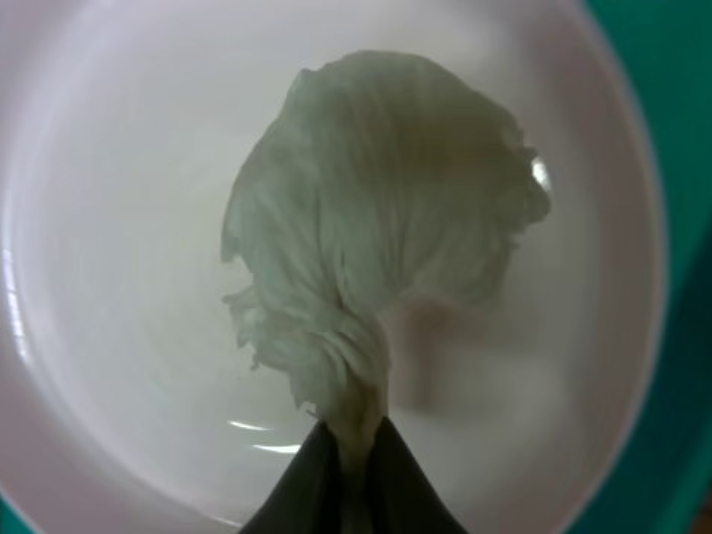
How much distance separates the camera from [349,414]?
0.09 m

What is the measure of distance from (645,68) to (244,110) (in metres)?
0.09

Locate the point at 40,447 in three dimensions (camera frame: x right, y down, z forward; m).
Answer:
(-0.092, 0.052, 0.138)

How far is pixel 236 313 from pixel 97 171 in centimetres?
5.5

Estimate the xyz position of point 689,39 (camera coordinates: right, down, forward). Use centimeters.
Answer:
(7.2, -4.9, 10.4)

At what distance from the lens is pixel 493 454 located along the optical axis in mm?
118

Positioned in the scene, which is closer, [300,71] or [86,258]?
[300,71]

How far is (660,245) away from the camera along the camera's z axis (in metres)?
0.11

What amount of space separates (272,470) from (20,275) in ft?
0.30

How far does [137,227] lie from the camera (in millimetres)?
131

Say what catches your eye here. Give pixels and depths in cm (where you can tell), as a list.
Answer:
- crumpled white tissue (380, 236)
- white round plate (77, 267): 13.5 cm

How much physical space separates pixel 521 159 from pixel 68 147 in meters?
0.12

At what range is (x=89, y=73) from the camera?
0.408ft

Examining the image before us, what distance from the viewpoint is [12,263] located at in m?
0.14

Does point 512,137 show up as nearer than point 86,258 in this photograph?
Yes

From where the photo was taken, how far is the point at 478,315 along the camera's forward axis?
0.382 feet

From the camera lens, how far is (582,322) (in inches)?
4.42
